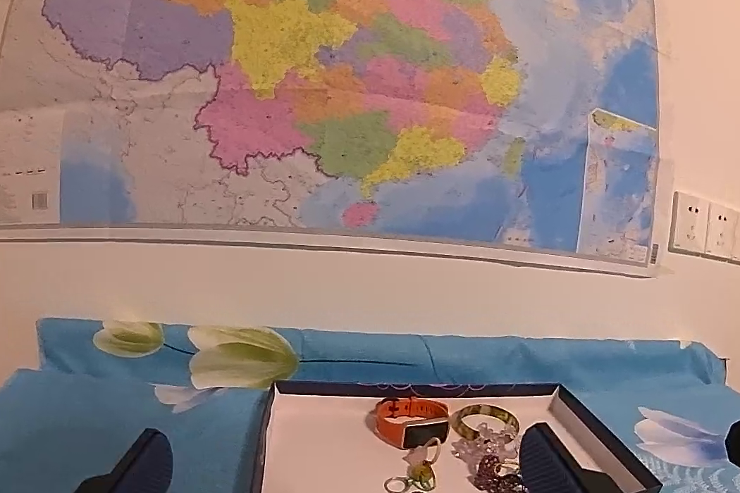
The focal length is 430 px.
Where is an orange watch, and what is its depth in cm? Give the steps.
Pixel: (432, 424)
Endpoints: (375, 423), (448, 423)
Size in the image = 448 − 375 = 73 px
True size ≈ 6.1 cm
Distance from the camera = focal length × true size ÷ size in the image = 430 × 6.1 ÷ 73 = 35.9 cm
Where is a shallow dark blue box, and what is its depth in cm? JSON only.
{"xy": [326, 458], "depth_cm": 32.7}
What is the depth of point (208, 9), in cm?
37.7
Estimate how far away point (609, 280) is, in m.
0.50
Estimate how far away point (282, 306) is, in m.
0.48
